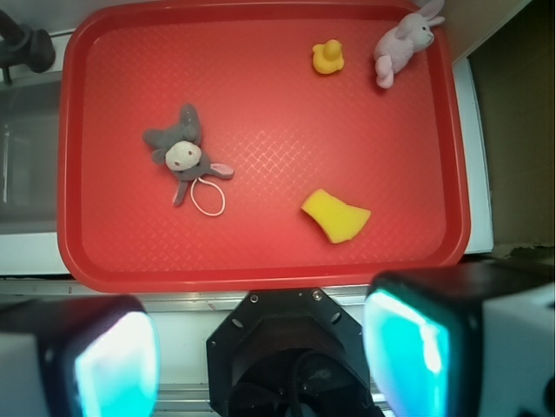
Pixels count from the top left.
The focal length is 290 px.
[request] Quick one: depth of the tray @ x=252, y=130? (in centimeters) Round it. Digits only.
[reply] 29
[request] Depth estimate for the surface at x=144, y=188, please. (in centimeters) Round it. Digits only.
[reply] 28
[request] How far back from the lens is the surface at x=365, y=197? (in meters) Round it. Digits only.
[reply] 0.29
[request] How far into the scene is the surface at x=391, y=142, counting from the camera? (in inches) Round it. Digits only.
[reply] 11
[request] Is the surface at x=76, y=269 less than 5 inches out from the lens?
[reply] nope
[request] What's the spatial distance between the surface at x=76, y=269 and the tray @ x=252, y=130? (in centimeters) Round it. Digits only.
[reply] 21
